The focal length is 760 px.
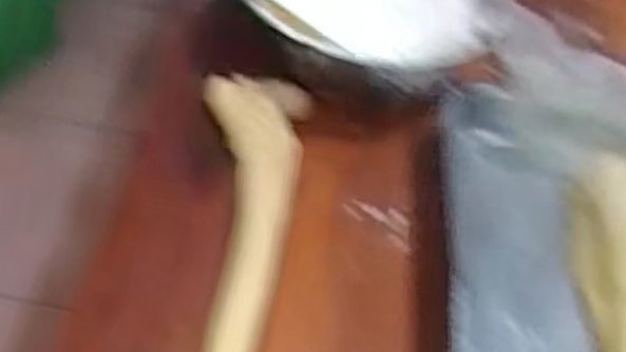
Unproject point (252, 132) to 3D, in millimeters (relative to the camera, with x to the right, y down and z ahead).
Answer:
(-45, -33, 575)

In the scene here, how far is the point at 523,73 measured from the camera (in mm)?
609

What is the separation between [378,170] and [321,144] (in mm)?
50

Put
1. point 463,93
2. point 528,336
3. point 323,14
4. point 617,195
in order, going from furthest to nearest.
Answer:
point 323,14 > point 463,93 > point 617,195 > point 528,336

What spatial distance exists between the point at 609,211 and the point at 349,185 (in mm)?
188

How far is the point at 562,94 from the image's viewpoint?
0.599 meters

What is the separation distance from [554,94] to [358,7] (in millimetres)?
233

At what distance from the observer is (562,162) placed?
0.604 metres

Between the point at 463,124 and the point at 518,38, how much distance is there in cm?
7.9

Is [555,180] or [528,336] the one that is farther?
[555,180]

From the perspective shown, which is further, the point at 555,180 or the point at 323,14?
the point at 323,14

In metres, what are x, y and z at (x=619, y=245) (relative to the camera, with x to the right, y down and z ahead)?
(0.214, 0.049, 0.534)

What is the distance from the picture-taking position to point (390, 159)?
23.79 inches

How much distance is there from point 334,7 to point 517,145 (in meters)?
0.245

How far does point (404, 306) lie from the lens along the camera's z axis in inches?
20.41

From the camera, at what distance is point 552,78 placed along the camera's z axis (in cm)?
60.1

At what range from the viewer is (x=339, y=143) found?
614 mm

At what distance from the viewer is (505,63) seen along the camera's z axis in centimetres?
60.3

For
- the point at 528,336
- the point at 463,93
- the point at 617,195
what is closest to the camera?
the point at 528,336

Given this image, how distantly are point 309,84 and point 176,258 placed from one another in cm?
18.1

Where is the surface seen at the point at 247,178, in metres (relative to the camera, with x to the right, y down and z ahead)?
(-0.047, 0.002, 0.546)

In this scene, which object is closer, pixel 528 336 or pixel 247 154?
pixel 528 336

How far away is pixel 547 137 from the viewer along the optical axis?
23.73 inches
